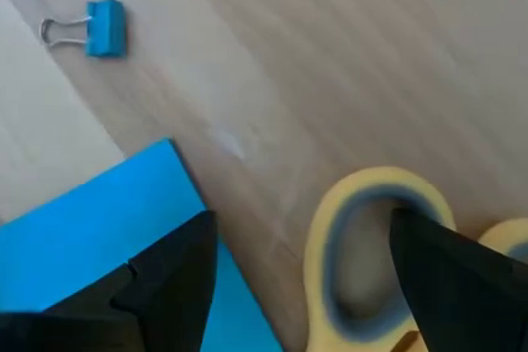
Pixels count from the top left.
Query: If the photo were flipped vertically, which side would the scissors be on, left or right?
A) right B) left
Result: A) right
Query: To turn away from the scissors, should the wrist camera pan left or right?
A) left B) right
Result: A) left
